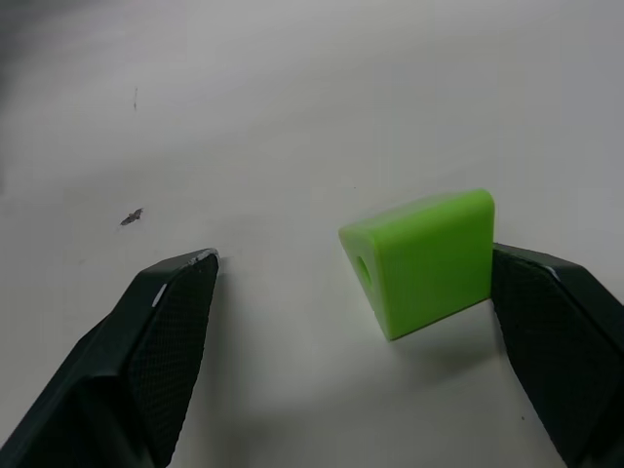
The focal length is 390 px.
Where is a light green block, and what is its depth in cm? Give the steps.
Position in the image: (421, 255)
Endpoints: (362, 286), (493, 230)
Apparent span = sqrt((493 - 362)**2 + (286 - 230)**2) = 142 px
Actual span ~ 3.2 cm
Depth = focal length * actual span / apparent span = 390 * 3.2 / 142 = 8.8 cm
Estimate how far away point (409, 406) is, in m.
0.086
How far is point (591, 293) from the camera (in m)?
0.066
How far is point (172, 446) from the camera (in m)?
0.070
